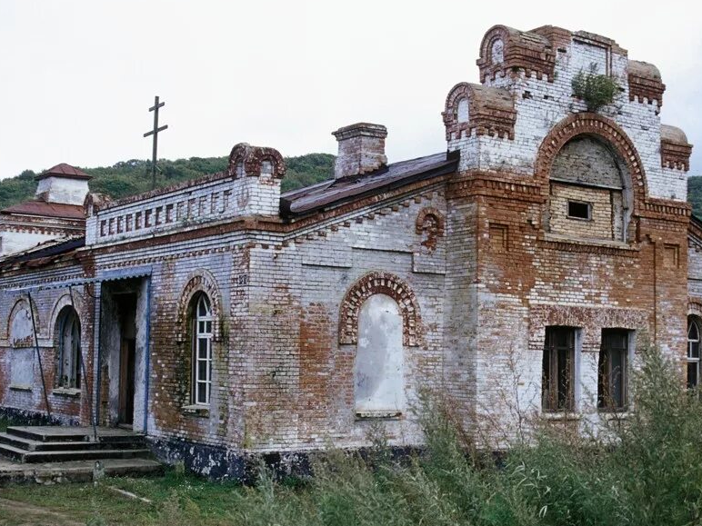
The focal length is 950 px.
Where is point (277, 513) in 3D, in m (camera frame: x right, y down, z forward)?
(-0.47, 1.63, 6.15)

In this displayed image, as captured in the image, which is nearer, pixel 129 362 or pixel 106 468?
pixel 106 468

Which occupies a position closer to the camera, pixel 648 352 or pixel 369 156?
pixel 648 352

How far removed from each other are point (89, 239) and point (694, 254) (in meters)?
12.2

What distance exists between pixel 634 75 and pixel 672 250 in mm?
3266

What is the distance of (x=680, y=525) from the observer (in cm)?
565

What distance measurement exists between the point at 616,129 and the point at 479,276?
13.3 ft

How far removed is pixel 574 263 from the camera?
638 inches

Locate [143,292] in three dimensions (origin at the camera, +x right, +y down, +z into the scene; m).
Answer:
(-3.73, 0.52, 16.99)

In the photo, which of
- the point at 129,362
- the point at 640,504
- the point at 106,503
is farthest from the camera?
the point at 129,362

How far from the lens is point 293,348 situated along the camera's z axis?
14.2 m

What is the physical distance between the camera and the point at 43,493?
44.9ft

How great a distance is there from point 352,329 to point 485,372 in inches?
87.0

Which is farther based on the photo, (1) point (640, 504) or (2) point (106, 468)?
(2) point (106, 468)

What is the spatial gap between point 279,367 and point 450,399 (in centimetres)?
292

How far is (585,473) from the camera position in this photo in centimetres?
641

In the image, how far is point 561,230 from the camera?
643 inches

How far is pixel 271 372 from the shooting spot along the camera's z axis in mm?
14008

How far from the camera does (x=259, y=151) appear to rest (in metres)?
14.3

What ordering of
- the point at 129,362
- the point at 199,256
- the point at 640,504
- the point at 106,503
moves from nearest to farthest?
the point at 640,504 → the point at 106,503 → the point at 199,256 → the point at 129,362

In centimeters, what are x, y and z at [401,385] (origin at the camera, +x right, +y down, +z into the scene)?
(81, 196, 1519)

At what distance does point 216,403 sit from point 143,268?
3.41 m

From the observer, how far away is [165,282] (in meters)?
16.1
